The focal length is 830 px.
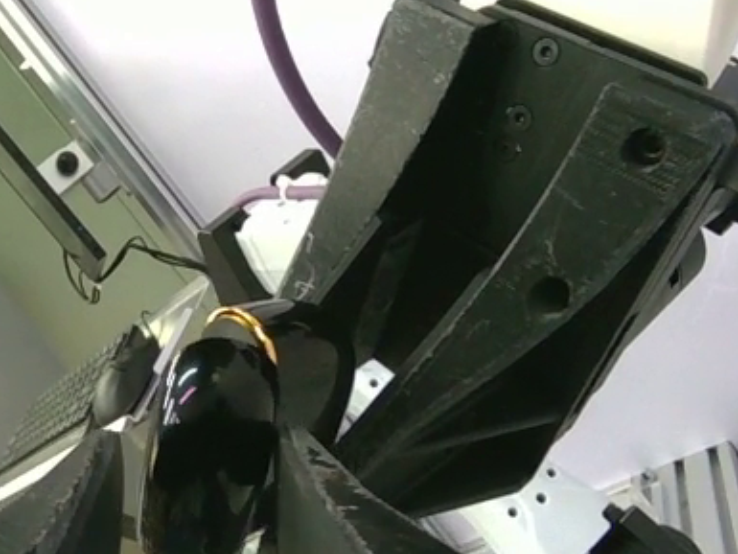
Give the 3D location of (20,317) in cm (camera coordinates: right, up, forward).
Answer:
(-120.1, -13.4, 269.8)

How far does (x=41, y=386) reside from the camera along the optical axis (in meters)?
2.57

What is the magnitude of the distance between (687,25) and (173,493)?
0.14m

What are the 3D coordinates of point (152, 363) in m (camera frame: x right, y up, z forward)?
(-0.199, -0.079, 0.740)

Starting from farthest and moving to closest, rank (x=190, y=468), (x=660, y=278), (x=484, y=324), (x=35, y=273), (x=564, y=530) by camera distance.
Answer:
(x=35, y=273) > (x=564, y=530) > (x=660, y=278) > (x=484, y=324) > (x=190, y=468)

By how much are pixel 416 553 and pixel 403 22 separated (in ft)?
0.44

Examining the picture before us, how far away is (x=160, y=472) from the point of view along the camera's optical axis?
0.434ft

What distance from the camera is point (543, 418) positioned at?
204mm

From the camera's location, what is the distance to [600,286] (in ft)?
0.57

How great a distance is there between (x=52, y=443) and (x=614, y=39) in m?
0.78

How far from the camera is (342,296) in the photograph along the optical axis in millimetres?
193

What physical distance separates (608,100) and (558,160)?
21 millimetres

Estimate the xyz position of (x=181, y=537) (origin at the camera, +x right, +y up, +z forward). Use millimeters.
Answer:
(-32, -44, 135)

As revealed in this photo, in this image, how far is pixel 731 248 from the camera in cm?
73.7

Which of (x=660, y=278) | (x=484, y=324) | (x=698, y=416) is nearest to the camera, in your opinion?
(x=484, y=324)

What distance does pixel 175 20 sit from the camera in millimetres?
767

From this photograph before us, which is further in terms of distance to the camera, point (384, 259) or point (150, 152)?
point (150, 152)

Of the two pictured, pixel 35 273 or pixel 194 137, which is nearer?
pixel 194 137

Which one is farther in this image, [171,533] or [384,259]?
[384,259]

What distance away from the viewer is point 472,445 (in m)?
0.20

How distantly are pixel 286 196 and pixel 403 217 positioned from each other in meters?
0.30

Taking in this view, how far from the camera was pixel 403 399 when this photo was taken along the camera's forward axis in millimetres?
177
